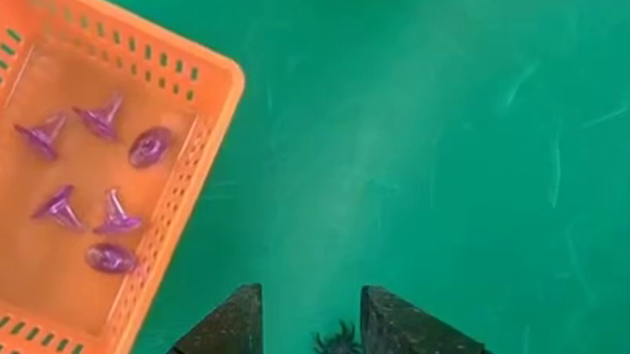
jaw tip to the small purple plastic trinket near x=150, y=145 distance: 159 millimetres
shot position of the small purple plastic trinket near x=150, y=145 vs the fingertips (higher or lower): higher
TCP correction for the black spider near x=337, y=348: 26 millimetres to the right, 100 millimetres down
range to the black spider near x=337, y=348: 267 millimetres
